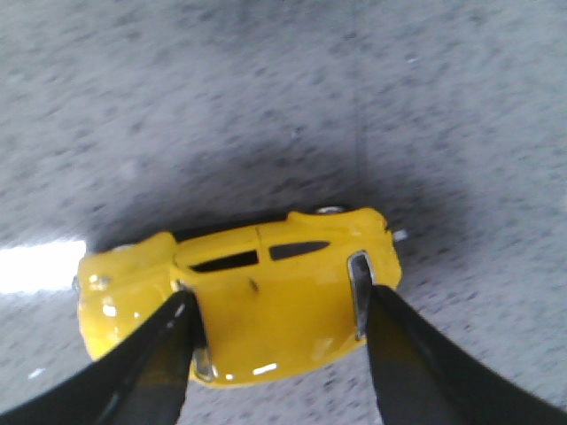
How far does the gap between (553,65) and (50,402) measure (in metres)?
0.18

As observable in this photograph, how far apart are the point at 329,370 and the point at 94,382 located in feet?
0.36

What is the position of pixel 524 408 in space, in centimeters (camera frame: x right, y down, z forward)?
(3.6, 3.0, 6.5)

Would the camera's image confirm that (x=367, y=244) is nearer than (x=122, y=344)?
No

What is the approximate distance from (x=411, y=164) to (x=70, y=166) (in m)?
0.12

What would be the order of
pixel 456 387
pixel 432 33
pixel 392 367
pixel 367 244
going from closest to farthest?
1. pixel 456 387
2. pixel 392 367
3. pixel 367 244
4. pixel 432 33

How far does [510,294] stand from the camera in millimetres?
173

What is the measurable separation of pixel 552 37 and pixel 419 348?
0.14m

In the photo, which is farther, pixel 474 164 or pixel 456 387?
pixel 474 164

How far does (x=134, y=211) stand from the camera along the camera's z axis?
0.14m

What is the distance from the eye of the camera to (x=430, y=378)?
0.246 ft

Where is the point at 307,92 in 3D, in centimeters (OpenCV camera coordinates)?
(0.9, -3.7, 14.8)

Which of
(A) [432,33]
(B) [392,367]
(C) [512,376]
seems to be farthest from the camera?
(C) [512,376]

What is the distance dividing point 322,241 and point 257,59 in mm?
65

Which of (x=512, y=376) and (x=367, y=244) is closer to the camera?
(x=367, y=244)

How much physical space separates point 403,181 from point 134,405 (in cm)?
11.8

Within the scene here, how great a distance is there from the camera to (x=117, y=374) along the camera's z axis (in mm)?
75

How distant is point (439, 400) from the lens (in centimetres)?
7.0

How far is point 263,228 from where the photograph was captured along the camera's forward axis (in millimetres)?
126

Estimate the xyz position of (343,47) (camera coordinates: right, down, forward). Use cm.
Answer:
(2.1, -5.2, 14.8)

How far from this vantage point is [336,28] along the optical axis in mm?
146

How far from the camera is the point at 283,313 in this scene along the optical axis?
0.374ft

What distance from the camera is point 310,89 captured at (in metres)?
0.15
